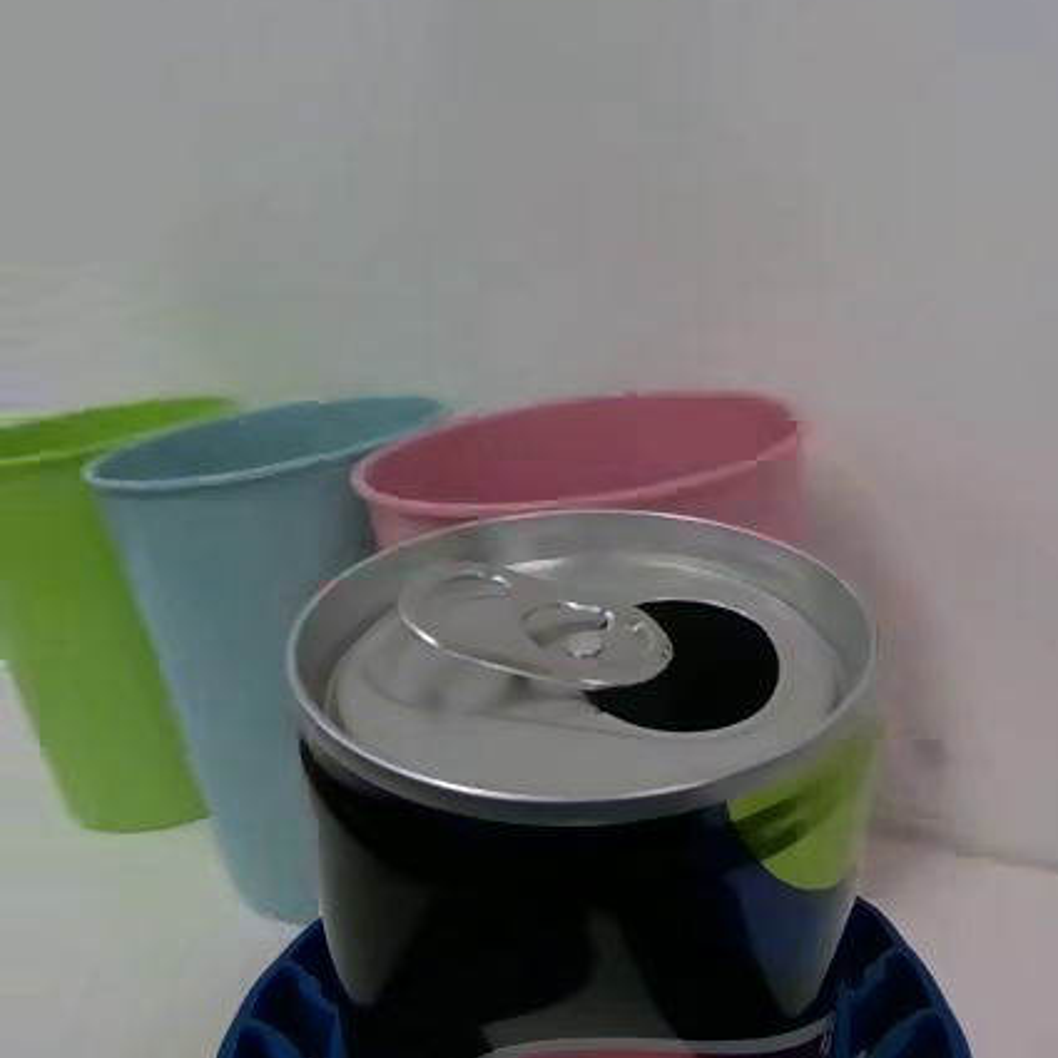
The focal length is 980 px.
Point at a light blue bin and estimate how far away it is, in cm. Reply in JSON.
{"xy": [217, 543], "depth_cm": 38.7}
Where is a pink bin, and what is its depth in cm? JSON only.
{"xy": [546, 461], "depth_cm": 43.2}
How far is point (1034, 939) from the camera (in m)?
0.394
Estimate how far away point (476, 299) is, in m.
0.486
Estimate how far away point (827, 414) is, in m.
0.413
